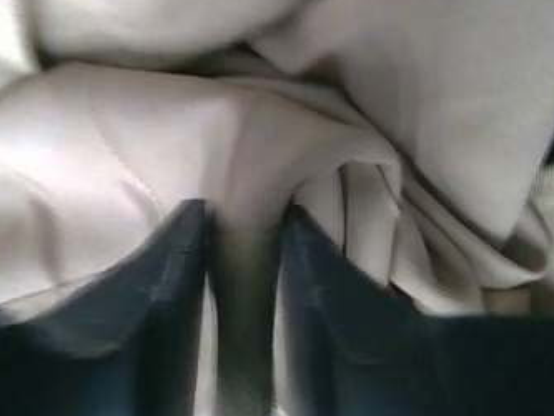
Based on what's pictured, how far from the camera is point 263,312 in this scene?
135 millimetres

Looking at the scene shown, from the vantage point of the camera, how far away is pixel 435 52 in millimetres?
152

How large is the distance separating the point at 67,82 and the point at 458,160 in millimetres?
109

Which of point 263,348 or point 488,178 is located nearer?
point 263,348

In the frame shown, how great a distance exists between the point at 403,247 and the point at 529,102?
46mm

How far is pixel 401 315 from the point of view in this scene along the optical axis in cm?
8.5

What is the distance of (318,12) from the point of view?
6.38 inches

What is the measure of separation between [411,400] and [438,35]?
126mm

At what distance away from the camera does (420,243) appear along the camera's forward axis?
17.0 centimetres

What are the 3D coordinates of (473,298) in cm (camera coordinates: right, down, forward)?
(5.0, 2.3, 17.2)

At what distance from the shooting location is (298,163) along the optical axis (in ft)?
0.46

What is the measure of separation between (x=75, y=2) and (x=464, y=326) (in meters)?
0.16

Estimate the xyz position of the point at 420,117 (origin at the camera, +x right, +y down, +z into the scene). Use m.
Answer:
(0.035, -0.022, 0.161)

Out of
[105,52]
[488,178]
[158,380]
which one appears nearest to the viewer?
[158,380]

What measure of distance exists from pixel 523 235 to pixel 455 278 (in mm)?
21

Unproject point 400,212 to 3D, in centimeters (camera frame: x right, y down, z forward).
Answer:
(3.1, 0.1, 16.5)

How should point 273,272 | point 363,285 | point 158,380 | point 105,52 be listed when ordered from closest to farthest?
point 158,380
point 363,285
point 273,272
point 105,52

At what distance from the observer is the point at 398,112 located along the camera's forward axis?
0.16m

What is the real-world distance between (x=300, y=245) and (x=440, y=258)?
7.2 cm

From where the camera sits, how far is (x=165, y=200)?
0.17m

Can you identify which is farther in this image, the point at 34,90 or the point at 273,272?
the point at 34,90

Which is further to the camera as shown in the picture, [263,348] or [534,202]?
[534,202]

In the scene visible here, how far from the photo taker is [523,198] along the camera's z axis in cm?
16.1
